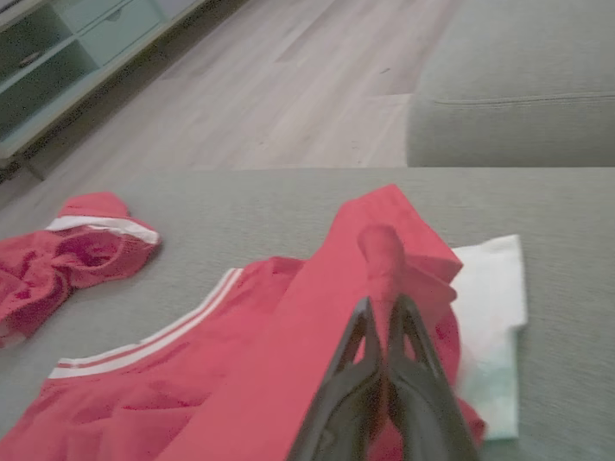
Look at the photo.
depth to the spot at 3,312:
1.3 feet
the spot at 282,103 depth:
5.0 feet
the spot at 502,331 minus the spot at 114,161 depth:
-5.2 feet
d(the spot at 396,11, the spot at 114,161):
4.0 feet
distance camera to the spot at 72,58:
6.8 feet
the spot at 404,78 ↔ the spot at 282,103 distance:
1.4 feet
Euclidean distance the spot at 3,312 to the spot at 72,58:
6.6 feet
